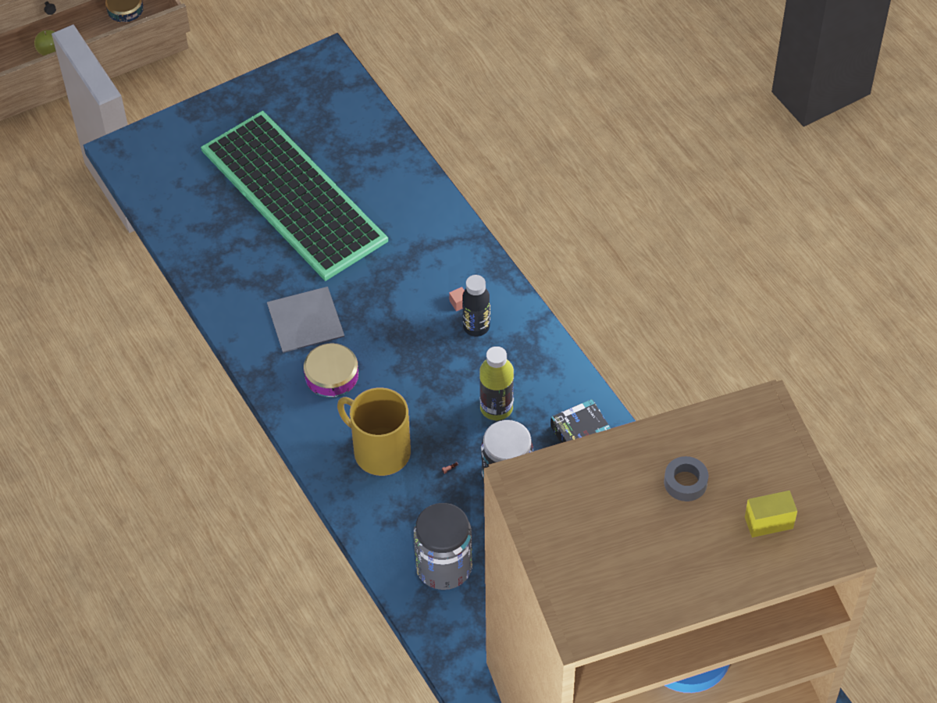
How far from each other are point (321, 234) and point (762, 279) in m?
1.432

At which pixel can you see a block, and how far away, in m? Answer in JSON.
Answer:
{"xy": [771, 513], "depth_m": 2.511}

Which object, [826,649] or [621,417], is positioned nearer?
[826,649]

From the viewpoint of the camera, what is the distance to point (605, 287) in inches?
180.88

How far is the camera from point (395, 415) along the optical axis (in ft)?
10.614

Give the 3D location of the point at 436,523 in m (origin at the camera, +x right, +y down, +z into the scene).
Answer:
(-0.047, 0.249, 3.038)

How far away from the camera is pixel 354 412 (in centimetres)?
318.4

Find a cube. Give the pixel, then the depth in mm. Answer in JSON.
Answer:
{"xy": [457, 298], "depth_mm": 3390}

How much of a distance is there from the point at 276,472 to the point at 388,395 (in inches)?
46.72

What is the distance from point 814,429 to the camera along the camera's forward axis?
4380 mm

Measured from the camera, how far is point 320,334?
11.079 feet

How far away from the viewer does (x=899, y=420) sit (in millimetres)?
4389

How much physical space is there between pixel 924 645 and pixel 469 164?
1512mm

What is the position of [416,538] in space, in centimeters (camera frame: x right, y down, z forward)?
(-7.5, 27.1, 304.4)

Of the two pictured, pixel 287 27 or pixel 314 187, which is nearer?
pixel 314 187

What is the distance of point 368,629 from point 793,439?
1.681 m

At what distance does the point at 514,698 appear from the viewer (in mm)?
2880

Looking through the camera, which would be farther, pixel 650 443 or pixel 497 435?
pixel 497 435

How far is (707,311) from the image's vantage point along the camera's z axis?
179.30 inches
